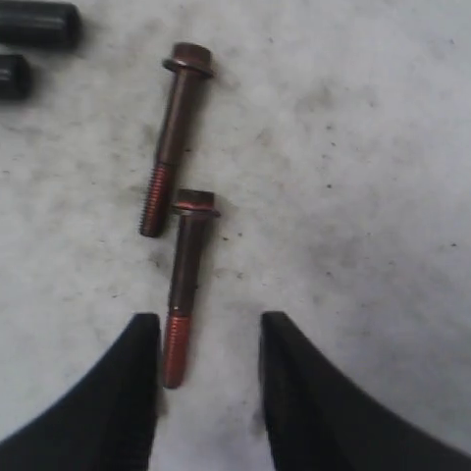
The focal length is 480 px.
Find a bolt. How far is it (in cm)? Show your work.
Position in the image: (195, 210)
Edge pixels: (186, 364), (197, 191)
Size in the image = sqrt((197 - 186)**2 + (364 - 191)**2) = 173 px
Real size ~ 6.5 cm
Distance from the camera = focal length * real size / size in the image = 480 * 6.5 / 173 = 18.0 cm
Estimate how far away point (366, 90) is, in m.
0.181
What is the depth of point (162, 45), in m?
0.192
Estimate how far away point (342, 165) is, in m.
0.181
